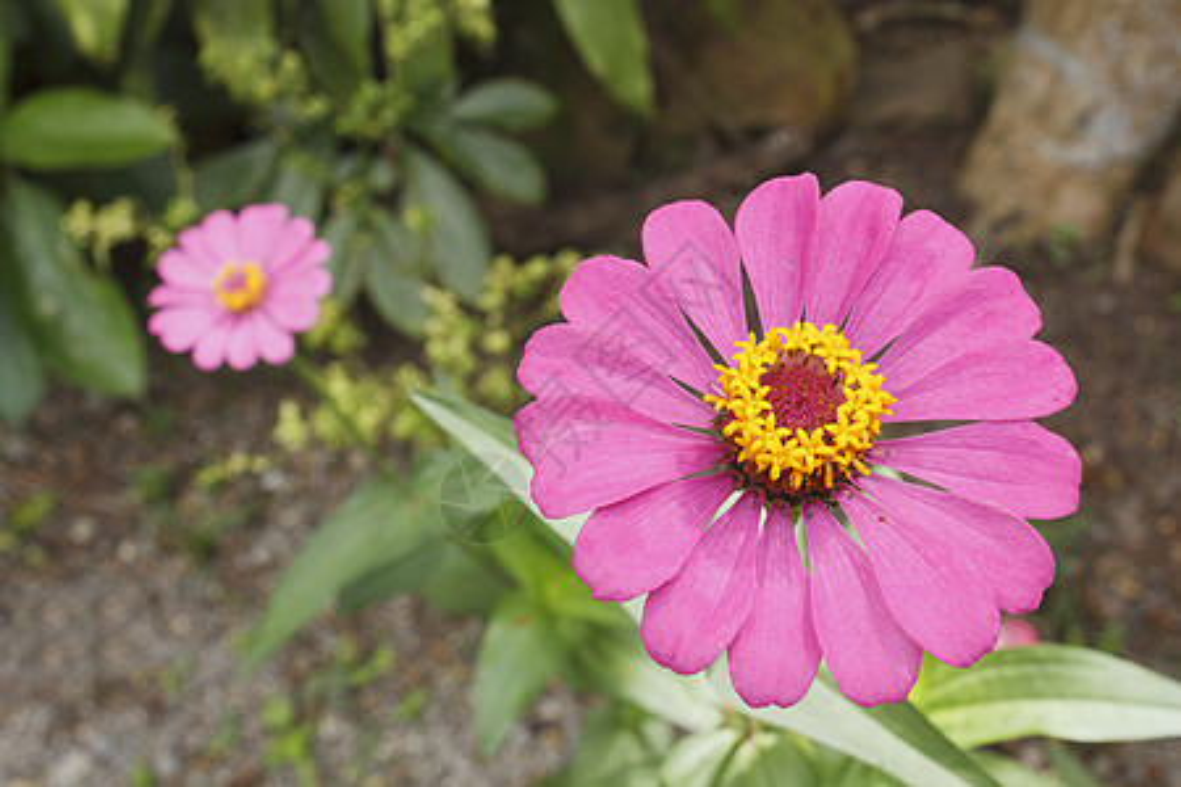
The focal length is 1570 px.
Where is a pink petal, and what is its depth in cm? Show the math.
Position in the image: (854, 617)
Edge pixels: (809, 502), (888, 701)
Span in the image = √((888 − 809)² + (701 − 502)²) = 214 px
True span ≈ 2.4 cm
Depth = focal length × true span ÷ span in the image = 1570 × 2.4 ÷ 214 = 17.6 cm
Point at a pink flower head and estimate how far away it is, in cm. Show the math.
Position in the image: (801, 436)
Edge pixels: (539, 331), (1053, 562)
Span in the image = √((1053 − 539)² + (562 − 331)²) = 564 px
True span ≈ 6.7 cm
Depth = focal length × true span ÷ span in the image = 1570 × 6.7 ÷ 564 = 18.7 cm
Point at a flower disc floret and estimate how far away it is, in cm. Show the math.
Position in the image: (799, 410)
Edge pixels: (783, 494), (814, 326)
Span in the image = √((814 − 783)² + (494 − 326)²) = 171 px
True span ≈ 2.1 cm
Depth = focal length × true span ÷ span in the image = 1570 × 2.1 ÷ 171 = 19.3 cm
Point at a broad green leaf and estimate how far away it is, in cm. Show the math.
Position in the image: (342, 557)
Edge pixels: (245, 659), (415, 486)
Span in the image = √((415 − 245)² + (659 − 486)²) = 243 px
True span ≈ 4.5 cm
Depth = focal length × true span ÷ span in the image = 1570 × 4.5 ÷ 243 = 29.1 cm
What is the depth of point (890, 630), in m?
0.178
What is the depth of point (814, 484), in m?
0.196
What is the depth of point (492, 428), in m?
0.203
